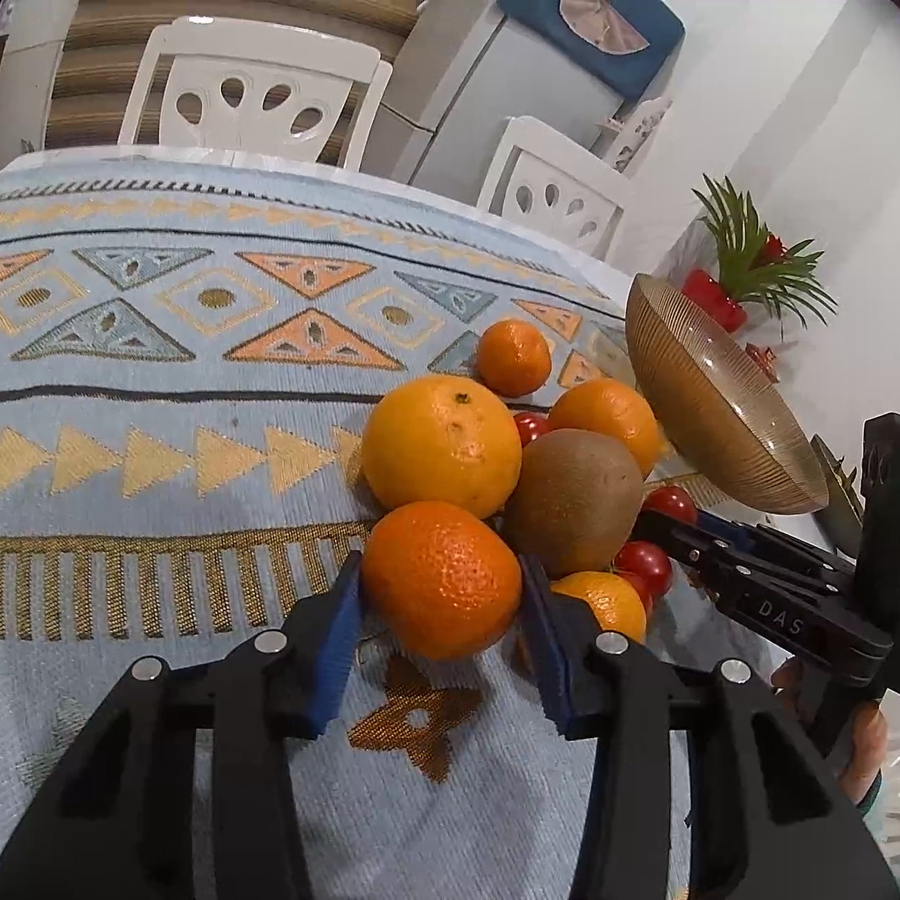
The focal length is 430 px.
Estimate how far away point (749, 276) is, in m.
0.623
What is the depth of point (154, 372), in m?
0.139
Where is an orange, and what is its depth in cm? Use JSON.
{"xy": [441, 579], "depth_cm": 9.8}
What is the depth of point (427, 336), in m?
0.235
